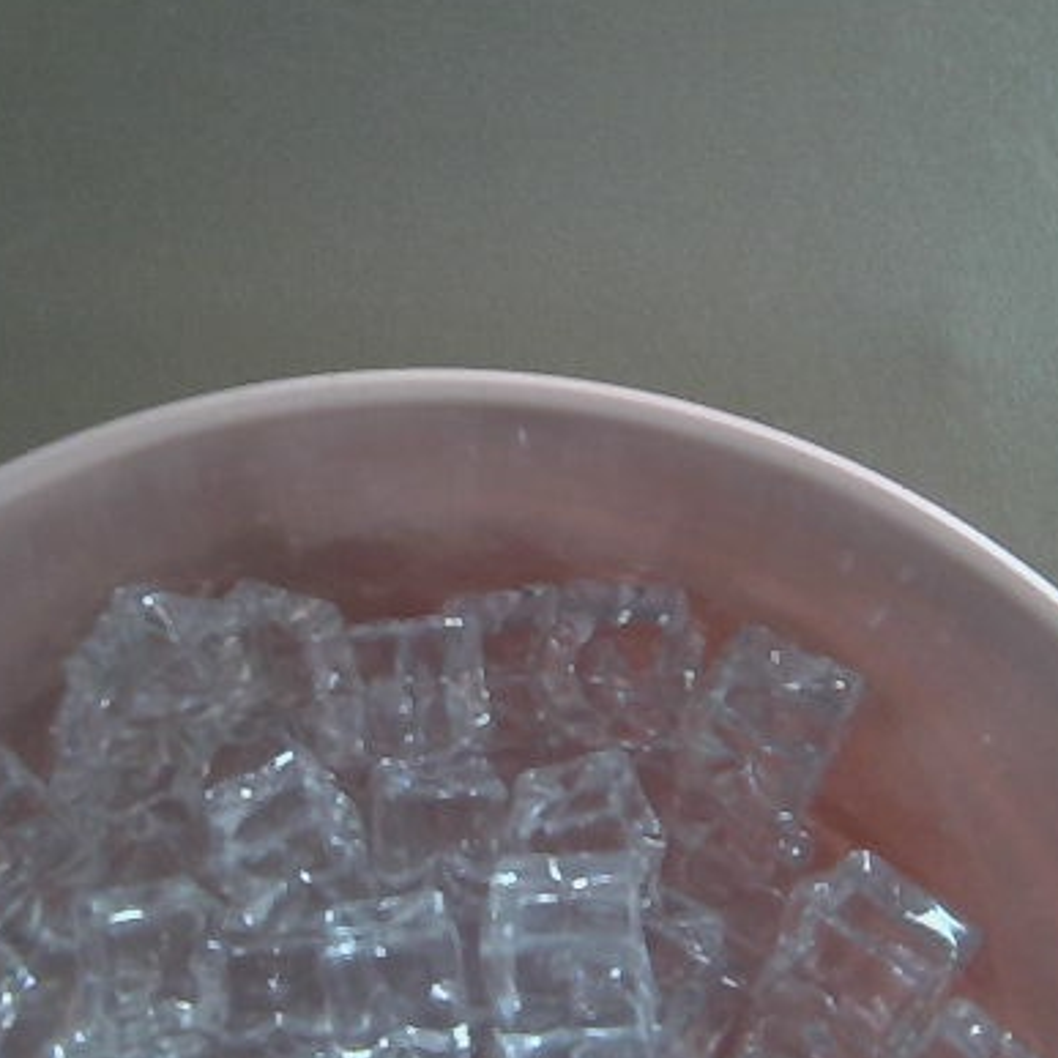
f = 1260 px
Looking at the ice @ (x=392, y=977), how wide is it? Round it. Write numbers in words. Two centimetres
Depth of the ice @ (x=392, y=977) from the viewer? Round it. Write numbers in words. Eighteen centimetres
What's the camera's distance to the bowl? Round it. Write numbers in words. Fifteen centimetres
